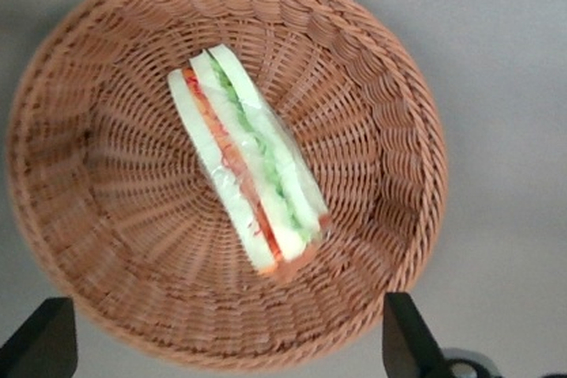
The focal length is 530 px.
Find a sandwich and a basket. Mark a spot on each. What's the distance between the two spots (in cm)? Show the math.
Sandwich: pixel (249, 161), depth ≈ 30.0 cm
Basket: pixel (106, 201), depth ≈ 40.0 cm
Difference across the image ≈ 12.4 cm
Depth difference = 40.0 - 30.0 = 10.0 cm
Distance = sqrt(difference across the image^2 + depth difference^2) = sqrt(12.4^2 + 10.0^2) = 15.9 cm
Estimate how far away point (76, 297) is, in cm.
37.5
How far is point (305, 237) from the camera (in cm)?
27.9
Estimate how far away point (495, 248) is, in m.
0.420
